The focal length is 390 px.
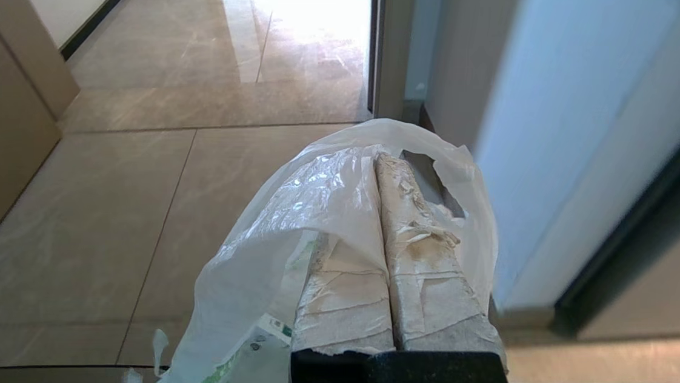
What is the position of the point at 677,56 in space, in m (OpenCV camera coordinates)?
(0.317, -0.127, 0.366)

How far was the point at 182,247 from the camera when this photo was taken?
2.917 ft

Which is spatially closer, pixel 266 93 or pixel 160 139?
pixel 160 139

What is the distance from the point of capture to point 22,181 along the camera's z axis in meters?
1.004

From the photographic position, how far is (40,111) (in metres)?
1.084

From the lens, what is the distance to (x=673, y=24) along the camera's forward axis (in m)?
0.345

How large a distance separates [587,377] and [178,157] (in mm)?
1071

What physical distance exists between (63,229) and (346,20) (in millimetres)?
1332

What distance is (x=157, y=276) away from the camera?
83.9cm

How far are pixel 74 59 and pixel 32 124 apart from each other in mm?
579

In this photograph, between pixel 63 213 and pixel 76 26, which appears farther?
pixel 76 26

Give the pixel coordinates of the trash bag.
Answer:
(289, 236)

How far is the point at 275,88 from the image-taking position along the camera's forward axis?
133.3cm

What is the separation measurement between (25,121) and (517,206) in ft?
3.951

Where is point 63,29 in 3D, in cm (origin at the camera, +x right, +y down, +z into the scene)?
(-107.4, -62.9, 150.3)

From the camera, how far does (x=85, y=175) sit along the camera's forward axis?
3.456 feet

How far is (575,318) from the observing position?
2.271 feet
